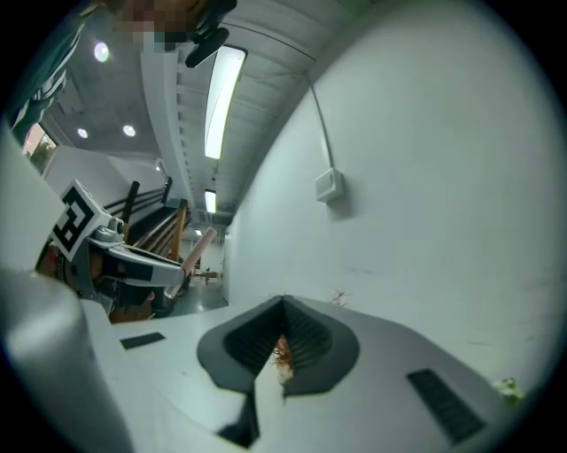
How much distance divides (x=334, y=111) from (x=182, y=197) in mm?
3318

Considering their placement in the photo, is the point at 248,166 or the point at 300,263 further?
the point at 248,166

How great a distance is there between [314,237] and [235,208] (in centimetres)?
328.7

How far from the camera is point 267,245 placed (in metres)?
0.896

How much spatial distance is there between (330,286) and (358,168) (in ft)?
1.178

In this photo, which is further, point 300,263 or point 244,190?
point 244,190

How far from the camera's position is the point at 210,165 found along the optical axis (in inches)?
78.83

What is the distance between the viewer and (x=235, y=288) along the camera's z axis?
2002 mm

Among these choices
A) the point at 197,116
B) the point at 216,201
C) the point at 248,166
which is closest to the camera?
the point at 197,116

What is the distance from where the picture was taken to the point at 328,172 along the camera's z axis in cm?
39.3

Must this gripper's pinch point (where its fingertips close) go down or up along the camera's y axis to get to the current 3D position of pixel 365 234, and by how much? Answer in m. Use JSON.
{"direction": "up", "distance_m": 0.039}

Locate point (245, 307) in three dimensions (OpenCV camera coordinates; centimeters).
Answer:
(-2.5, 5.2, 7.9)

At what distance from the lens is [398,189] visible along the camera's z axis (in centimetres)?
23.7

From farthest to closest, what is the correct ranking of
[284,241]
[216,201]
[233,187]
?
[216,201], [233,187], [284,241]

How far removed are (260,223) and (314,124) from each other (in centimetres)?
81.5

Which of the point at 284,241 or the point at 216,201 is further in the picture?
the point at 216,201

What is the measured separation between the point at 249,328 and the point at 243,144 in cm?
204.4

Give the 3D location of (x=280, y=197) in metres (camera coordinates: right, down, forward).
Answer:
(-0.023, -0.191, 0.812)

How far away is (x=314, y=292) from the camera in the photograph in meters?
0.434

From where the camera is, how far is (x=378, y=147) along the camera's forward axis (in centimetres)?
27.8

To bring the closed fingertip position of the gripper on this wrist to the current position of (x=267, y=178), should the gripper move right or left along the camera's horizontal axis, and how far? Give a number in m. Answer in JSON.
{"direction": "left", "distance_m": 0.134}

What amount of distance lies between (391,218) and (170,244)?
10.842 ft

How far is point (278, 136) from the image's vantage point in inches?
41.33

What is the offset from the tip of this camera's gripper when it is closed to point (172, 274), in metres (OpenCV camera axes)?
(-0.121, 0.000, 0.016)

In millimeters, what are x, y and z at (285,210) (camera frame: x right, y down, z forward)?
(8, -101, 726)

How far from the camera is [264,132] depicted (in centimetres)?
143.3

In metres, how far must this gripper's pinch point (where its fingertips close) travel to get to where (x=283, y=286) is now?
0.586
